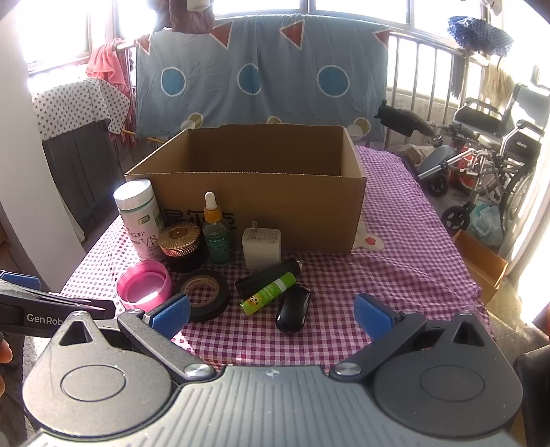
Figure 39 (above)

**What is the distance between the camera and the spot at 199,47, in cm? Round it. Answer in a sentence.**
By my estimate, the spot at 199,47 is 126 centimeters from the camera.

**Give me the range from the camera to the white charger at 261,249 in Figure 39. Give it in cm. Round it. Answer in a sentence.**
Seen from the camera, the white charger at 261,249 in Figure 39 lies at a depth of 28 centimeters.

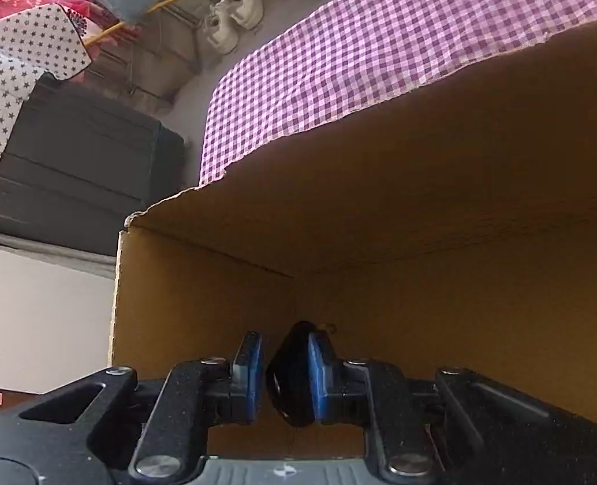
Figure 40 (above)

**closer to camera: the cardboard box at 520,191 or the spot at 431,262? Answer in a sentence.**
Depth-wise, of the cardboard box at 520,191 and the spot at 431,262, the nearer is the cardboard box at 520,191.

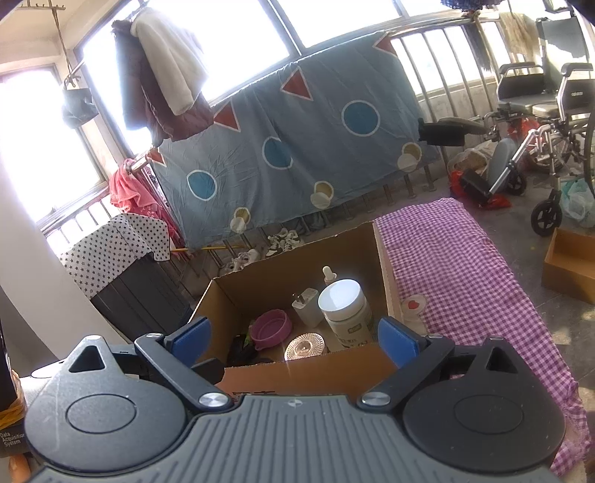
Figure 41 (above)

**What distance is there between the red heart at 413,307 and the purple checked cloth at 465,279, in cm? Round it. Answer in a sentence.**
As the crow flies, the red heart at 413,307 to the purple checked cloth at 465,279 is 9 centimeters.

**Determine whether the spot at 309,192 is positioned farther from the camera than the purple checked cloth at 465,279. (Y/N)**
Y

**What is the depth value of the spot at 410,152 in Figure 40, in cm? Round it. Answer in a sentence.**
The spot at 410,152 in Figure 40 is at a depth of 13 centimeters.

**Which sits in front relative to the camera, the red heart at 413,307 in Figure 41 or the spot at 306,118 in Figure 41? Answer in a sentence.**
Measured from the camera, the closer of the red heart at 413,307 in Figure 41 and the spot at 306,118 in Figure 41 is the red heart at 413,307 in Figure 41.

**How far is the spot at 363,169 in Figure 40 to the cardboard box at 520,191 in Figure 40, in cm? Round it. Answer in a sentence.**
distance from the spot at 363,169 in Figure 40 to the cardboard box at 520,191 in Figure 40 is roughly 6 centimeters

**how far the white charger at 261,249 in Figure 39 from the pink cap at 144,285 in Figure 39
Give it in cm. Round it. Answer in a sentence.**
In the real scene, the white charger at 261,249 in Figure 39 and the pink cap at 144,285 in Figure 39 are separated by 15 centimeters, point to point.

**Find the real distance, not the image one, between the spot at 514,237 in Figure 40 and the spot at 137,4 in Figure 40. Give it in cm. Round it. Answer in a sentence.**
The segment joining the spot at 514,237 in Figure 40 and the spot at 137,4 in Figure 40 has a length of 156 centimeters.

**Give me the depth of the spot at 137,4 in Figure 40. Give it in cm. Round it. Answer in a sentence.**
The depth at the spot at 137,4 in Figure 40 is 130 centimeters.

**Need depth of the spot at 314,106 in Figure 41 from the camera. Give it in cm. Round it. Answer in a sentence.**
The spot at 314,106 in Figure 41 appears at a camera distance of 135 centimeters.

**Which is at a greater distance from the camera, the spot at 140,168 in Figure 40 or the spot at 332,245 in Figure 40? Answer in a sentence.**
When the spot at 140,168 in Figure 40 and the spot at 332,245 in Figure 40 are compared by camera distance, the farther is the spot at 140,168 in Figure 40.

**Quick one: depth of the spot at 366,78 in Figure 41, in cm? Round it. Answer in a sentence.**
The depth at the spot at 366,78 in Figure 41 is 123 centimeters.

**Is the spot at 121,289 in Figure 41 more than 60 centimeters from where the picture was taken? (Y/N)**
Y

